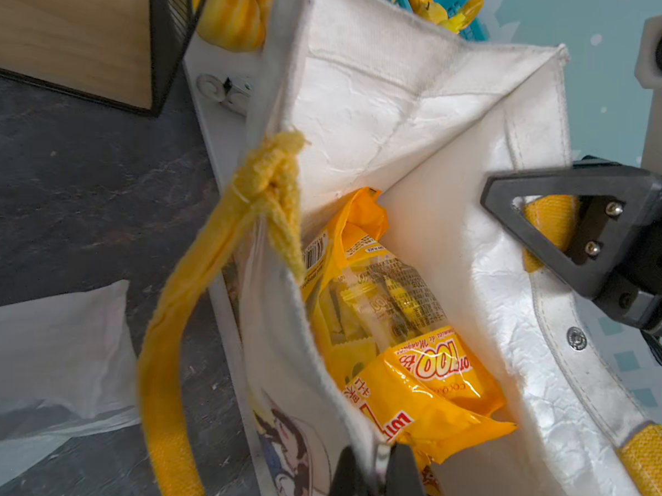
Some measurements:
pixel (455, 111) camera range: 183 mm
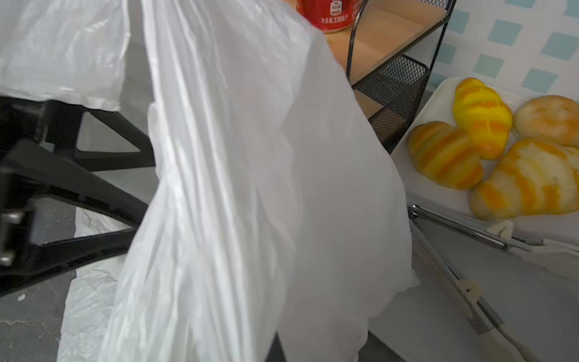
pixel (35, 93) camera range: 109 mm
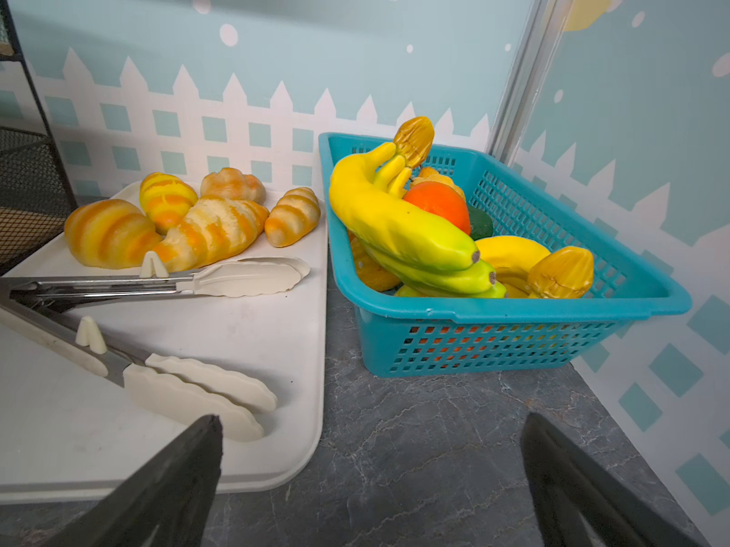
pixel (65, 93) camera range: 380 mm
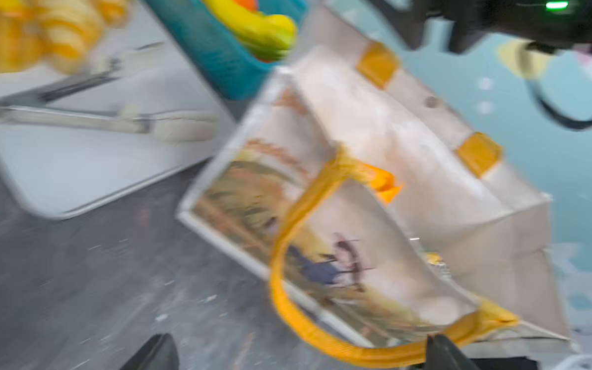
pixel (387, 50) camera range: 321 mm
